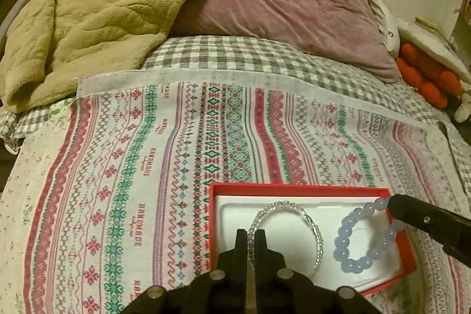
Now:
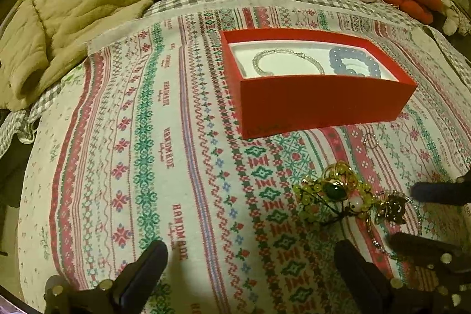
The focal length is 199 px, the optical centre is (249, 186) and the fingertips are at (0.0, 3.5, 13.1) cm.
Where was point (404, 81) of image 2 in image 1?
[407, 265]
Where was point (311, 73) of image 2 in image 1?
[306, 251]
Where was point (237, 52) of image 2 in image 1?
[227, 213]
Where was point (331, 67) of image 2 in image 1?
[333, 246]
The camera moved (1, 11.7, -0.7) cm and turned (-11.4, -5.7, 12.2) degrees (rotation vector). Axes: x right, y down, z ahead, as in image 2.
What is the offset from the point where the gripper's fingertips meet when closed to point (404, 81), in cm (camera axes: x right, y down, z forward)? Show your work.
In image 1: (407, 265)
Lens distortion: too large to triangulate
Estimated depth ≈ 13.8 cm
Right of the camera ≈ 16.2 cm
Down from the camera ≈ -11.0 cm
From the fingertips = (right, down, depth) − fingertips = (16.2, -11.0, 13.8) − (0.0, 3.5, 13.1) = (16.2, -14.5, 0.7) cm
Between the fingers? no
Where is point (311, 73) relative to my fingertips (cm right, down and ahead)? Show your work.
In image 1: (306, 251)
Lens distortion: too large to triangulate
Estimated depth ≈ 14.6 cm
Right of the camera ≈ 5.3 cm
Down from the camera ≈ -9.8 cm
From the fingertips = (right, down, depth) − fingertips = (5.3, -9.8, 14.6) − (0.0, 3.5, 13.1) = (5.3, -13.3, 1.5) cm
Between the fingers? no
